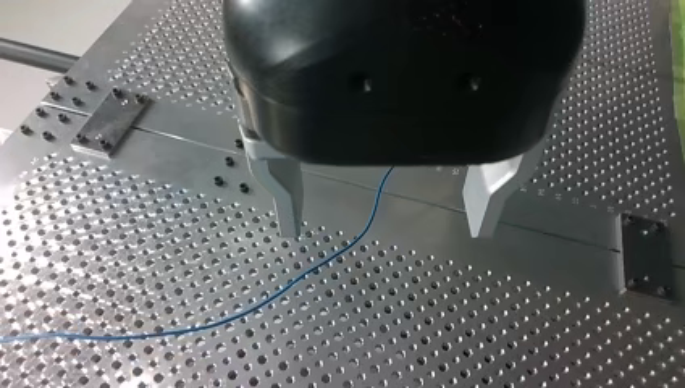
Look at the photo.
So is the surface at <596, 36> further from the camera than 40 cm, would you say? Yes.
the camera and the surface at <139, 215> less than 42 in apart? Yes.
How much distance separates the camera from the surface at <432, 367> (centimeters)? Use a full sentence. In this image, the depth of the surface at <432, 367> is roughly 44.9 cm.
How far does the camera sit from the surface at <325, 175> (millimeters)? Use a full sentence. The distance between the lens and the surface at <325, 175> is 567 mm.
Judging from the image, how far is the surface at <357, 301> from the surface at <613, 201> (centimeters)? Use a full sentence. The segment joining the surface at <357, 301> and the surface at <613, 201> has a length of 32.7 cm.
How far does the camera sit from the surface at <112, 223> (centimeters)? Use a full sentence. The surface at <112, 223> sits 51.4 cm from the camera.
